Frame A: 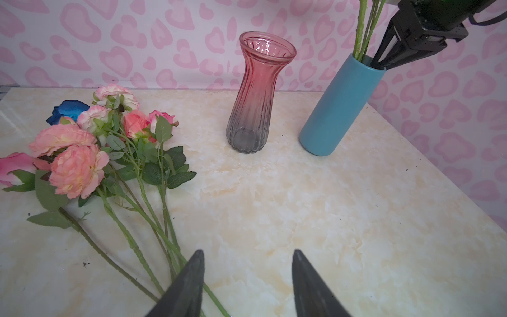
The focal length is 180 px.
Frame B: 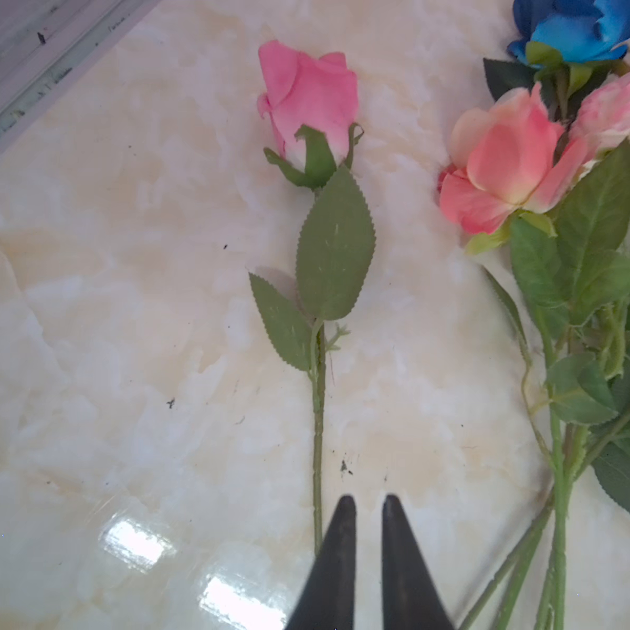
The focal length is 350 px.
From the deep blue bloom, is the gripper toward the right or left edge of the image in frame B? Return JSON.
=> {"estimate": "left"}
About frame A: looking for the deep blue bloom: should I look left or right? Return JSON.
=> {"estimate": "left"}
